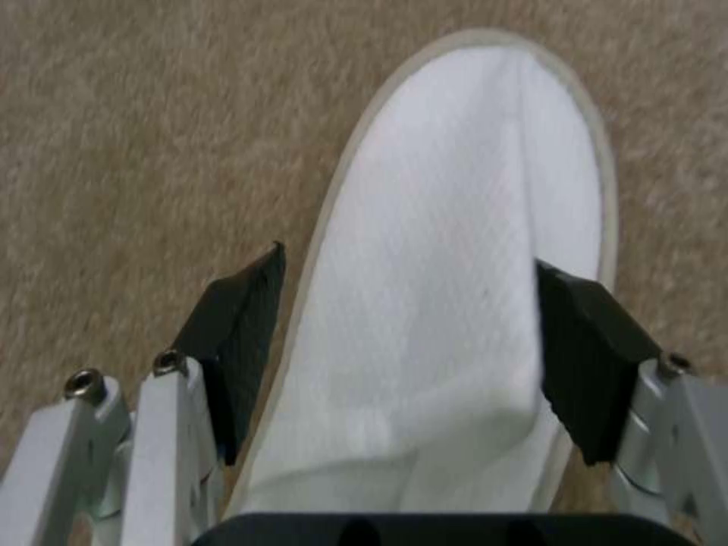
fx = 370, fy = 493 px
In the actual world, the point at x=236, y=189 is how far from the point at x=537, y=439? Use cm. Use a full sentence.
In the real scene, the point at x=236, y=189 and the point at x=537, y=439 are separated by 14.9 cm, point to point.

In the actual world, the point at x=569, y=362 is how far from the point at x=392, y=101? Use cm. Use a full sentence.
In the real scene, the point at x=569, y=362 and the point at x=392, y=101 are separated by 10.7 cm, point to point.

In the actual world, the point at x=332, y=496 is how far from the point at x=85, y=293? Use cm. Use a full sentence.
In the real scene, the point at x=332, y=496 and the point at x=85, y=293 are separated by 14.2 cm, point to point.

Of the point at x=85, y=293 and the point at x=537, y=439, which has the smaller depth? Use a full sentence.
Of the point at x=85, y=293 and the point at x=537, y=439, nearest the camera position is the point at x=537, y=439.

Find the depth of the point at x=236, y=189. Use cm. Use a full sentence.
The distance from the camera to the point at x=236, y=189 comes out to 17.6 cm.

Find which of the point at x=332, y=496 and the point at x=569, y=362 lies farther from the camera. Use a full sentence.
Of the point at x=332, y=496 and the point at x=569, y=362, the camera is farther from the point at x=332, y=496.

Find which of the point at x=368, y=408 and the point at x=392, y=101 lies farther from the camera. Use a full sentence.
Of the point at x=368, y=408 and the point at x=392, y=101, the camera is farther from the point at x=392, y=101.

